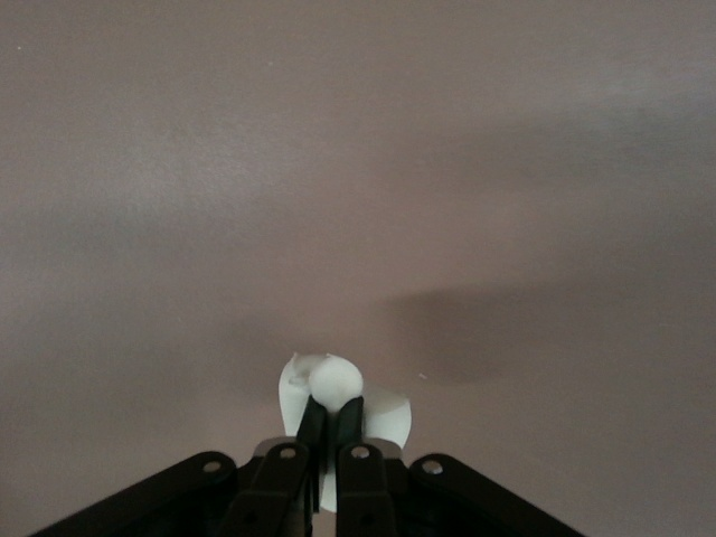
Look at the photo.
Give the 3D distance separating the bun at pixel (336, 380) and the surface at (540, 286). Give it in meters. 0.138
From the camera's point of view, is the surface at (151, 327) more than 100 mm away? Yep
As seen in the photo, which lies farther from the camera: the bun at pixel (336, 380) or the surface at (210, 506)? bun at pixel (336, 380)
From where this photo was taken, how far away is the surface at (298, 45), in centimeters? 21.7
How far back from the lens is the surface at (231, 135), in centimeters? 23.1
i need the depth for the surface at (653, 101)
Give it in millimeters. 209
